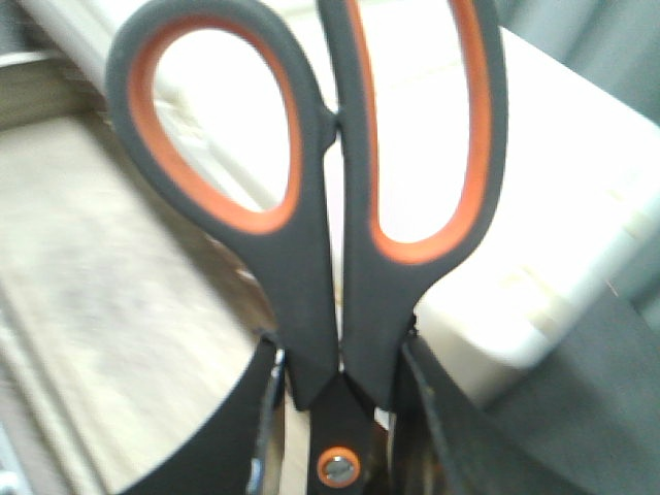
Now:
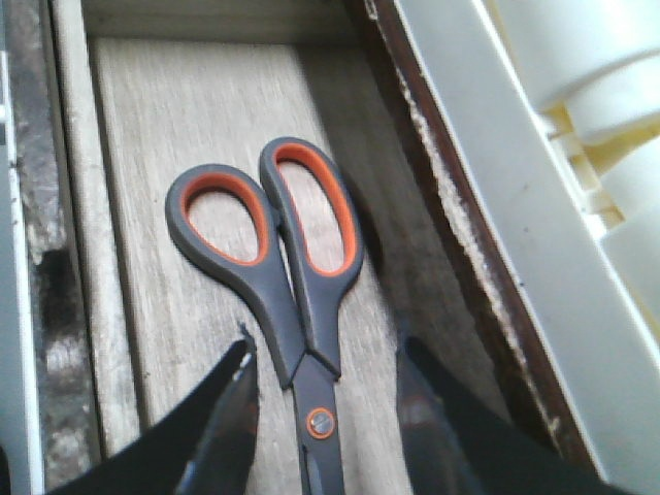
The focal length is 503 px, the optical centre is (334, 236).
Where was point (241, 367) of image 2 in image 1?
on the gripper
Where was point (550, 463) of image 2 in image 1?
on the gripper
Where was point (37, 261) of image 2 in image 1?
out of view
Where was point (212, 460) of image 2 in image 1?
on the gripper
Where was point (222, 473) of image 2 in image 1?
on the gripper
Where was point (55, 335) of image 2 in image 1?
out of view
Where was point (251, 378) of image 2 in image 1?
on the gripper
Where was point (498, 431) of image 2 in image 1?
on the gripper
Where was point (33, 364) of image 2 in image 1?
out of view
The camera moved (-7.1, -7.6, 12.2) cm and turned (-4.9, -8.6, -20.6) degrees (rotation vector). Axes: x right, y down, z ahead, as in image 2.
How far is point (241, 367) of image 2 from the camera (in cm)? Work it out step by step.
Same point in image 1: it moves with the camera, so can't triangulate
Depth by eye ≈ 9.7 cm
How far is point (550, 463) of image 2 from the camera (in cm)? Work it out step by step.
Same point in image 1: it moves with the camera, so can't triangulate
Depth by eye ≈ 6.9 cm
